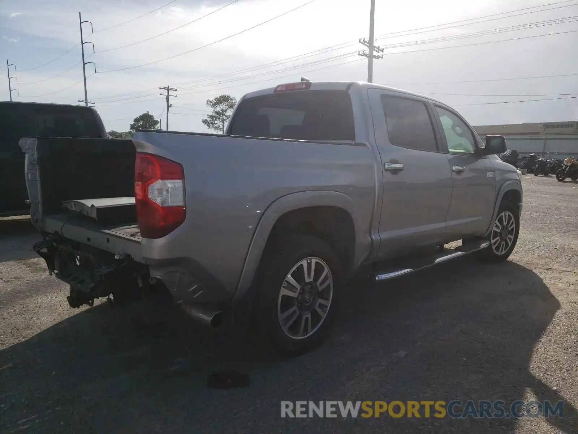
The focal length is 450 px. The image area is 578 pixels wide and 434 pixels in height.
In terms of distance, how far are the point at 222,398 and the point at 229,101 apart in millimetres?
63297

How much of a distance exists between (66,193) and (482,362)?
3313mm

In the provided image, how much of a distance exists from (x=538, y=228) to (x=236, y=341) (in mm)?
7275

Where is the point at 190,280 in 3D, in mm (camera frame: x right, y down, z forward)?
(-555, 356, 2500)

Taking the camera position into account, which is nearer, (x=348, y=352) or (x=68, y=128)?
(x=348, y=352)

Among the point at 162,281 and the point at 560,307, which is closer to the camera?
the point at 162,281

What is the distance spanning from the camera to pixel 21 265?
5355mm

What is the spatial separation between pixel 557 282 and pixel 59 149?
5146 mm

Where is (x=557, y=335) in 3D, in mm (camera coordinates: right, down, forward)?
(2145, 943, 3559)

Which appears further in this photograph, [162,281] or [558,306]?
[558,306]

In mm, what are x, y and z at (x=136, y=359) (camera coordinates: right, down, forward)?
(-1042, 973, 3039)

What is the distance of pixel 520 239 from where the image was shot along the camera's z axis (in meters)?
7.32

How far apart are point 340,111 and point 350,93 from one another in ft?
0.54

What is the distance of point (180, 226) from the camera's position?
2.38 metres

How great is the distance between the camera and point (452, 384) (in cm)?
278

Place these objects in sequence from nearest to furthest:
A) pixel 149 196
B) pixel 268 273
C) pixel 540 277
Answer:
pixel 149 196 < pixel 268 273 < pixel 540 277

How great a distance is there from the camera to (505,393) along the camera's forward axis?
8.82 ft

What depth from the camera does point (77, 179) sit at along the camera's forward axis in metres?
3.51

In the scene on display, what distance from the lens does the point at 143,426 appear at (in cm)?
231

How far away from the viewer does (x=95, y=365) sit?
2951 mm

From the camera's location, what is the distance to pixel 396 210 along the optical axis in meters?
3.74

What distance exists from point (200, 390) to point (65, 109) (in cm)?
645

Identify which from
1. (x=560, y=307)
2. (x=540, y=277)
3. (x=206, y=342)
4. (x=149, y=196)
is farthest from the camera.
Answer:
(x=540, y=277)
